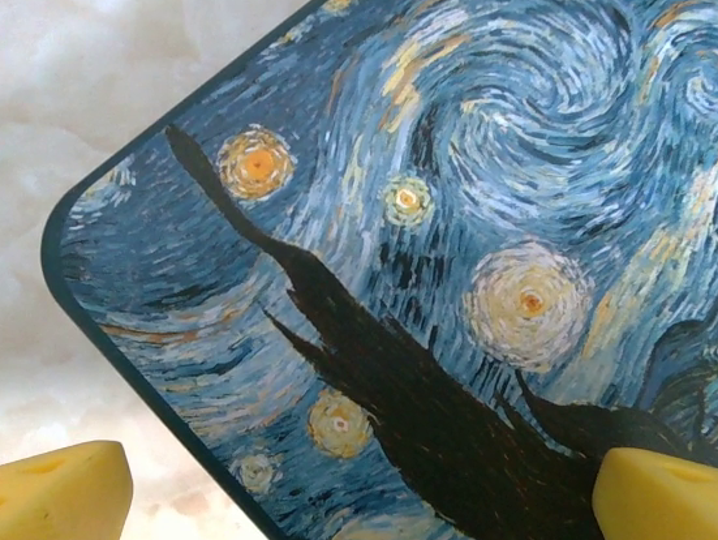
How far back from the lens is the spot at pixel (679, 427), in millimetres? Answer in a sentence.
The distance from the camera to the spot at pixel (679, 427) is 94mm.

How far back from the lens is the spot at pixel (9, 386), in millimetres? Answer in a sentence.
The distance from the camera to the spot at pixel (9, 386) is 152mm.

How far back from the lens is the spot at pixel (445, 425), in millimetres? Answer in a sentence.
The distance from the camera to the spot at pixel (445, 425) is 93mm.

How far back from the lens is the spot at pixel (669, 530), in millimetres? Answer in a sentence.
The distance from the camera to the spot at pixel (669, 530) is 74mm.

How far back from the lens is the spot at pixel (598, 376), in millimetres? Answer in a sentence.
The distance from the camera to the spot at pixel (598, 376) is 95mm.

How far back from the lens is the spot at pixel (116, 46), in millimetres? Answer in a sentence.
The distance from the camera to the spot at pixel (116, 46) is 165mm.

How much distance separates the camera from the spot at pixel (76, 511), in millimetres? Answer in a sentence.
Looking through the camera, the spot at pixel (76, 511) is about 78mm away.

